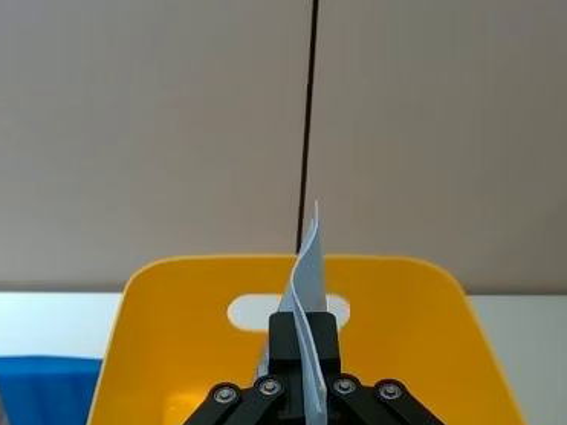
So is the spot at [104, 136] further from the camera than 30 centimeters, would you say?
yes
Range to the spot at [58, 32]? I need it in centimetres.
41.0 centimeters
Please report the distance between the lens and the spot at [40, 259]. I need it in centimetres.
51.1 centimeters
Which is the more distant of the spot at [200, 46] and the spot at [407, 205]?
the spot at [407, 205]
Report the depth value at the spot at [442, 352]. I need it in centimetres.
34.4 centimeters
